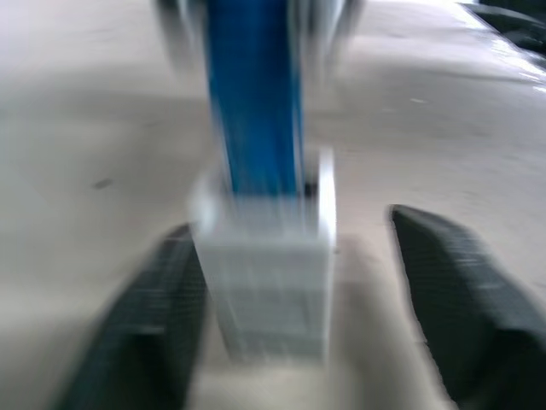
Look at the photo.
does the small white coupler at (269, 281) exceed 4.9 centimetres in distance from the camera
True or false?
True.
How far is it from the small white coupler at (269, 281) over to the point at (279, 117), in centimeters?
About 3.3 centimetres.
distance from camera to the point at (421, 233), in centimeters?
About 8.1 centimetres.
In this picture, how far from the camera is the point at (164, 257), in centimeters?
About 7.5 centimetres.
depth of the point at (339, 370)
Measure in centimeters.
About 8.6 centimetres.
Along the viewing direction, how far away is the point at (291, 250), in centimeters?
About 6.6 centimetres.
